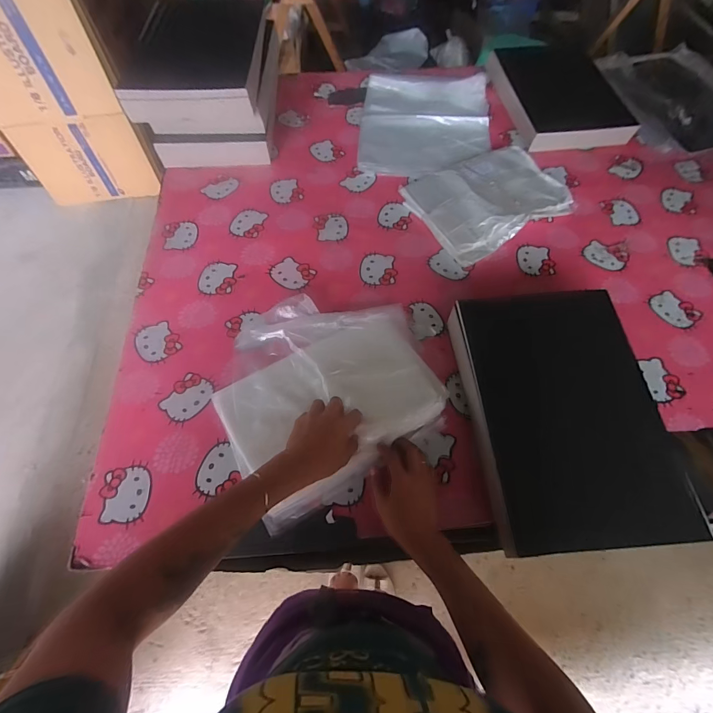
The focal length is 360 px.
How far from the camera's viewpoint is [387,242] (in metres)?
0.78

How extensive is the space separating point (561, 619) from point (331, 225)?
1.49 m

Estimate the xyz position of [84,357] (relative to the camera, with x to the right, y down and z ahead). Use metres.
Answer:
(-1.274, 0.003, 1.700)

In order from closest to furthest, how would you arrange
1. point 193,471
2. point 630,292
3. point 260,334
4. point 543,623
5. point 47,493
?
1. point 193,471
2. point 260,334
3. point 630,292
4. point 543,623
5. point 47,493

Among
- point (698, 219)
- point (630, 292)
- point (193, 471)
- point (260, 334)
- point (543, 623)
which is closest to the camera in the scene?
point (193, 471)

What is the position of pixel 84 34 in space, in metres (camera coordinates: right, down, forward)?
(-1.281, -1.515, 1.710)

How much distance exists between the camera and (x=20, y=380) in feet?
5.50

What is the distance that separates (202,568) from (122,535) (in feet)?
0.78

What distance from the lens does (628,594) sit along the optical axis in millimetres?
1266

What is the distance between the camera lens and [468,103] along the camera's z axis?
983 millimetres

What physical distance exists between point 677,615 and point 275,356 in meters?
1.70

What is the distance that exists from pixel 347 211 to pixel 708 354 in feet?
2.47

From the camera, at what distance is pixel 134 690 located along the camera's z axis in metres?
1.14

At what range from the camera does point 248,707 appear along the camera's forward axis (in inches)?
8.88

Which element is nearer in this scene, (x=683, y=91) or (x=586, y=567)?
(x=683, y=91)

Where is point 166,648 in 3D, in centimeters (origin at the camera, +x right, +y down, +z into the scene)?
(-61.1, 93.9, 116.3)

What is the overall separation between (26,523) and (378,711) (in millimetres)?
1808

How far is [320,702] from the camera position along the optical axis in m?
0.23

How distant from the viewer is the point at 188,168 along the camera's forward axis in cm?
88.7

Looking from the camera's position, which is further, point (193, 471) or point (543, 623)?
point (543, 623)

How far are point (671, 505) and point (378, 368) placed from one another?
1.506ft

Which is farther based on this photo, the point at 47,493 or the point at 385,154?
the point at 47,493

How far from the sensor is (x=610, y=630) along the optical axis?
1.23m
